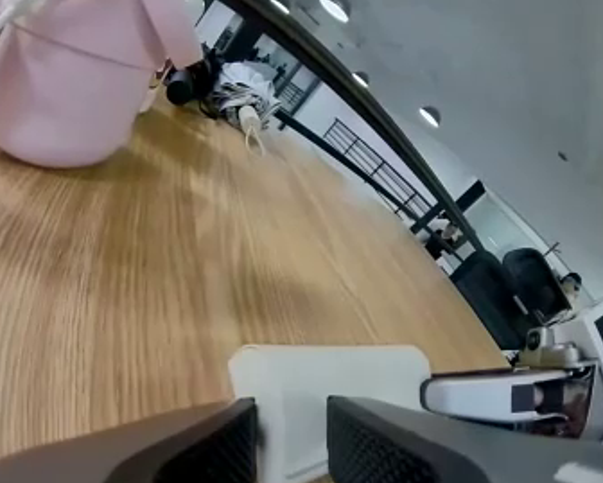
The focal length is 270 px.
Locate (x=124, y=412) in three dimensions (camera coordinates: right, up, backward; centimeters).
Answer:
(-6.4, -6.1, -7.5)

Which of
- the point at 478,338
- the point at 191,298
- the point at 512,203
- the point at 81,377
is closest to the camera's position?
the point at 81,377

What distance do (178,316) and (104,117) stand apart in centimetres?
11.5

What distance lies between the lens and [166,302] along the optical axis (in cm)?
12.1

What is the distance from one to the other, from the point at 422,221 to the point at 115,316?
5.574 feet

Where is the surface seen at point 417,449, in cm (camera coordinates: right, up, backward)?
(3.0, -5.1, -5.3)

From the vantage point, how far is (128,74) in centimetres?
11.0

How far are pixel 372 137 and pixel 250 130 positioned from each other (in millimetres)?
6735

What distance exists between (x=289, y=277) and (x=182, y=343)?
0.372 ft

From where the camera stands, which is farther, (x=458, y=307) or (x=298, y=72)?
(x=298, y=72)

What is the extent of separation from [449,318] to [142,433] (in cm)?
57.0

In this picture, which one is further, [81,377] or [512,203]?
[512,203]

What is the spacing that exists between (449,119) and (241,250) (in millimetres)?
6345

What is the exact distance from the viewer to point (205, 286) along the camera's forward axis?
5.77 inches

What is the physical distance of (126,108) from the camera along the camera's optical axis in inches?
5.07

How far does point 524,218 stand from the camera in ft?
15.878

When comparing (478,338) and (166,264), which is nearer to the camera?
(166,264)

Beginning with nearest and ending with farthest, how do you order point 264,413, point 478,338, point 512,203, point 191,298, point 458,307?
point 264,413
point 191,298
point 478,338
point 458,307
point 512,203

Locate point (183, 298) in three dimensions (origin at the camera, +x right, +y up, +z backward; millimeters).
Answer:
(-61, -29, -130)

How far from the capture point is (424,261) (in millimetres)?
772

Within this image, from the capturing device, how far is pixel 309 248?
0.914 ft

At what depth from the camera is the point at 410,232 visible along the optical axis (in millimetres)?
1019

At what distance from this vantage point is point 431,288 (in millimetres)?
569
